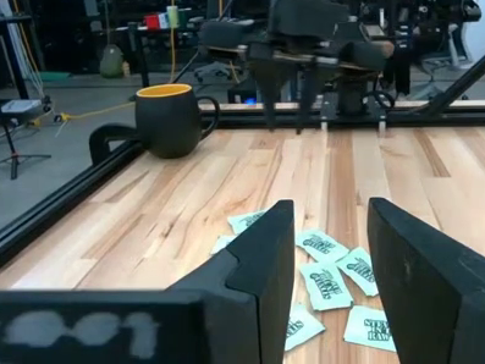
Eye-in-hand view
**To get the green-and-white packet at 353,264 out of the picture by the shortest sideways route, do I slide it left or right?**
right

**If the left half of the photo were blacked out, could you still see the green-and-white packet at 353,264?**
yes

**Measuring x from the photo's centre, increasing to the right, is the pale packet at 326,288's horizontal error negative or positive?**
positive

